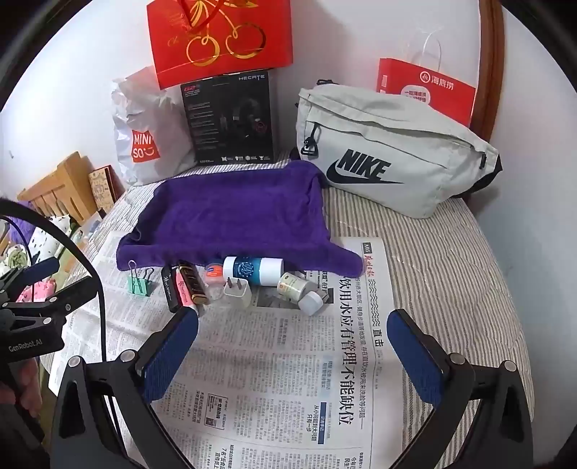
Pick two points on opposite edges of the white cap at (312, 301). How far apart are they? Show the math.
Actual size: about 2.8 cm
Edges: (302, 312), (319, 295)
Apparent size = sqrt((319 - 302)^2 + (312 - 295)^2) = 24 px
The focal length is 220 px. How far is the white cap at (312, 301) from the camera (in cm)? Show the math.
Distance = focal length * actual size / apparent size = 220 * 2.8 / 24 = 25.7 cm
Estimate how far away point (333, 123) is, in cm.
35.6
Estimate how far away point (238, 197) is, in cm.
41.4
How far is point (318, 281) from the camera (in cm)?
28.9
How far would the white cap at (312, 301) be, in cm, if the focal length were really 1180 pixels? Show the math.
Distance = focal length * actual size / apparent size = 1180 * 2.8 / 24 = 137.7 cm
